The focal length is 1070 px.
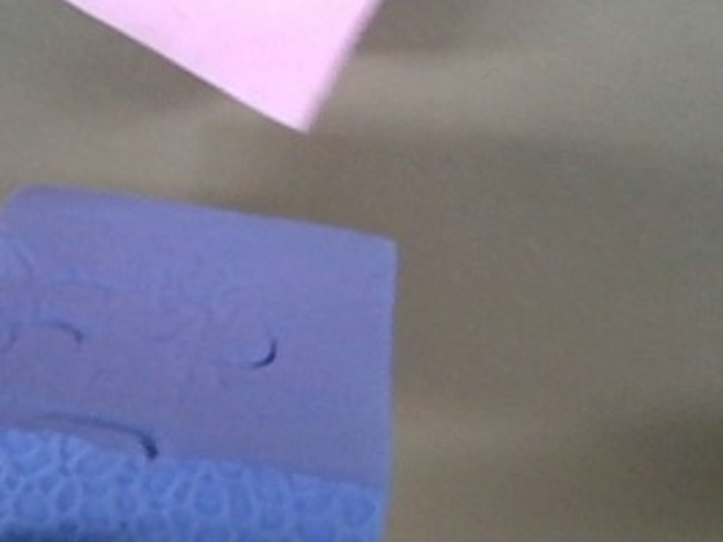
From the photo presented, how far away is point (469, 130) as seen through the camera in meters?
0.216

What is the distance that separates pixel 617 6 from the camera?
0.207m

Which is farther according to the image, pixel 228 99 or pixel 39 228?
pixel 228 99

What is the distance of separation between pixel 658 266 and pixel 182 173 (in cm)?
10.0

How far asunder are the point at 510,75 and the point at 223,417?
116mm

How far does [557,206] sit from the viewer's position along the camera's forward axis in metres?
0.223

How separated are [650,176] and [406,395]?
2.71 inches

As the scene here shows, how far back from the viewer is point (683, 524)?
0.254 meters

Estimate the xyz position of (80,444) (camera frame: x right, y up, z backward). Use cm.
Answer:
(-3.0, -1.9, -11.1)

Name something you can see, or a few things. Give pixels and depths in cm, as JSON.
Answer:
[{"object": "purple block", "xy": [135, 472], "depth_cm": 11.2}]

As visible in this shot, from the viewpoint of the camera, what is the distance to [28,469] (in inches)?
4.41

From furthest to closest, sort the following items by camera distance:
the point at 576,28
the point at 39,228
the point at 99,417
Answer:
the point at 576,28
the point at 39,228
the point at 99,417

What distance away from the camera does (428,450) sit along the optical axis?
0.804 feet

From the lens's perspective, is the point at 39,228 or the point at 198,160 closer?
the point at 39,228

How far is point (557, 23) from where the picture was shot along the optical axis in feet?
0.681

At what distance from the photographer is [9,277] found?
135mm

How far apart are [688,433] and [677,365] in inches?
0.68

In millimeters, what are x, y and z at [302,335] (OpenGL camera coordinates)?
(-8, -8, -136)
